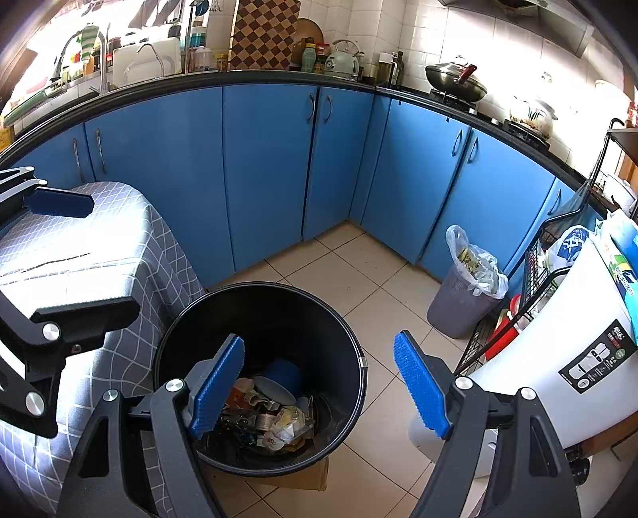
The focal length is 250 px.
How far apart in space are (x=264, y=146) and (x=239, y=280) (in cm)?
54.5

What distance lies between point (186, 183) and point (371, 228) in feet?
3.155

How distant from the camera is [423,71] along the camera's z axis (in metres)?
1.035

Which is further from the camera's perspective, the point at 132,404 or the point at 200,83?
the point at 200,83

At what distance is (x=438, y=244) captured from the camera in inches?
40.51

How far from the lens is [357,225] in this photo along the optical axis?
1389 mm

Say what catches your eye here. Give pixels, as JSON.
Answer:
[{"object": "wall tiles", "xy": [499, 48]}]

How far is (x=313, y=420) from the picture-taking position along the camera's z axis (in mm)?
387

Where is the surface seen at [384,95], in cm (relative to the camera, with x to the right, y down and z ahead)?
(29.0, -77.7, 85.4)

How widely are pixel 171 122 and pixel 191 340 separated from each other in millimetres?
534

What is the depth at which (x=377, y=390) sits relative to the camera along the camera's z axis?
73.7 cm

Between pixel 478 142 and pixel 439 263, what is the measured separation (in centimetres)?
59.2

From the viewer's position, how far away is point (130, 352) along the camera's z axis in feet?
0.547

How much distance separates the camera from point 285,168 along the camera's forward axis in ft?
2.734

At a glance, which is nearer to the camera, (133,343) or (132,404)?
(132,404)

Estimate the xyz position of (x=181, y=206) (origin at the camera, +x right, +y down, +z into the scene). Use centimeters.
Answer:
(-40.4, -19.0, 62.1)

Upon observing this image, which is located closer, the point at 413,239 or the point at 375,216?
the point at 413,239

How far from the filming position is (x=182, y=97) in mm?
422
